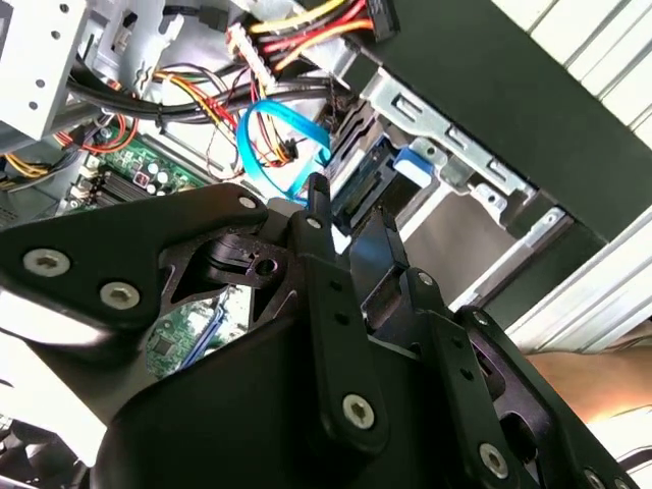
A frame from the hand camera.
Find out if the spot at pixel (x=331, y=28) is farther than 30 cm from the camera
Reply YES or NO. NO
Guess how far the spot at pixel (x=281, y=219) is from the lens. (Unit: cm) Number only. 11.8
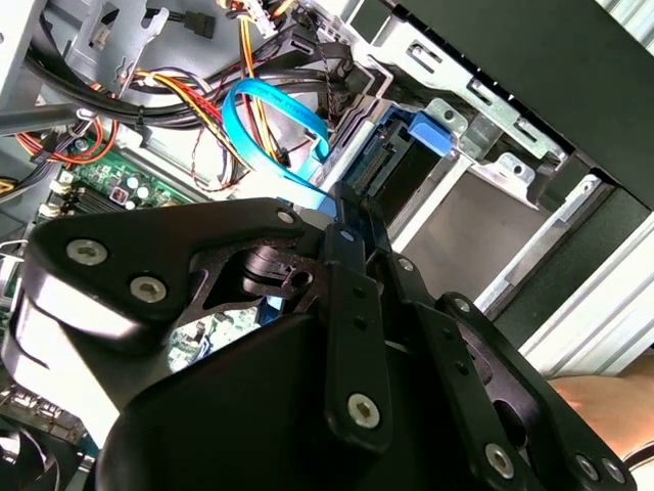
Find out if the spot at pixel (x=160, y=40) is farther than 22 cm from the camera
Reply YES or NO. YES
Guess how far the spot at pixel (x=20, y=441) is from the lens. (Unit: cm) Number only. 31.4
